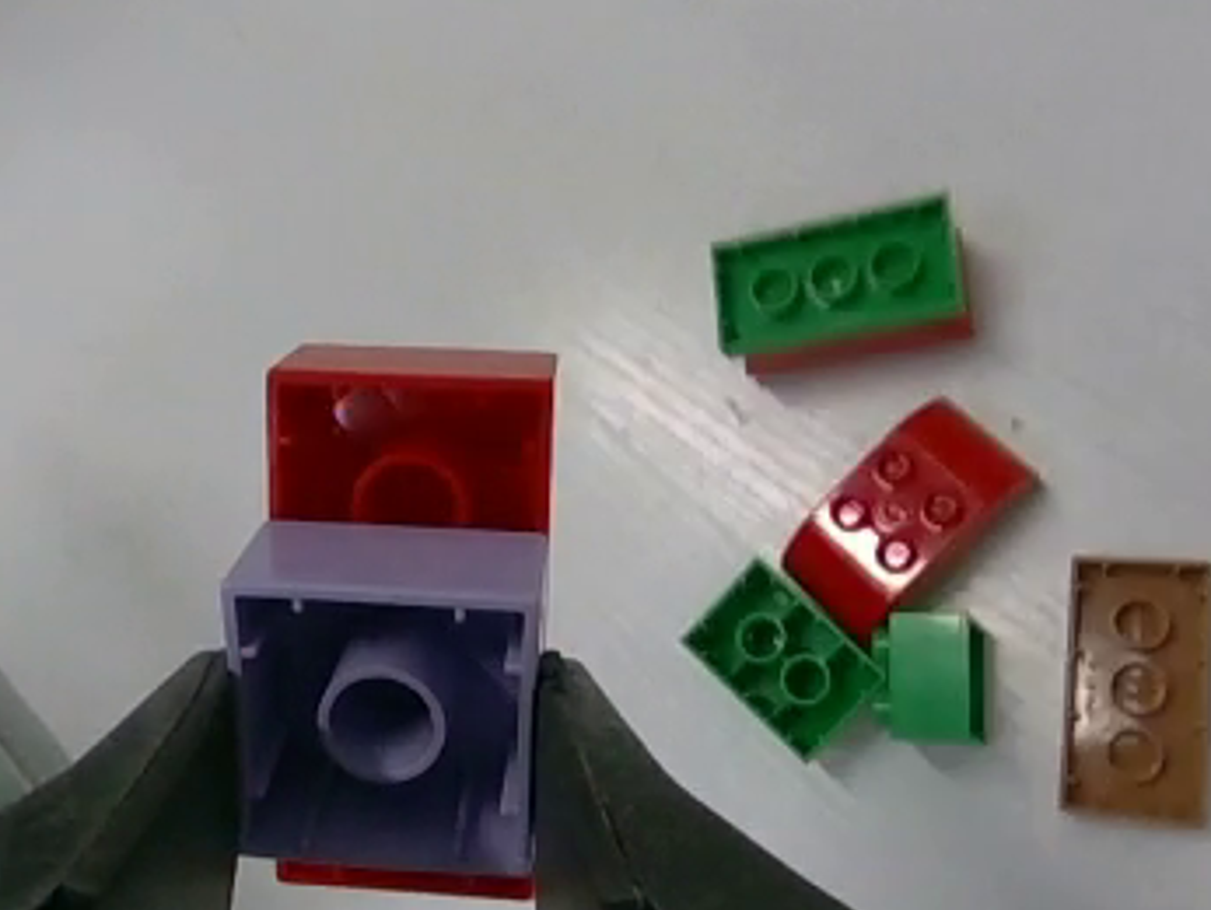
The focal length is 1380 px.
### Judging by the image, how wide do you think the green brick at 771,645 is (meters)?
0.031 meters wide.

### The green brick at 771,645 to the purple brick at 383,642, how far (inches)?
9.9 inches or so.

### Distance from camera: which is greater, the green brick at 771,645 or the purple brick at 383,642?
The green brick is further.

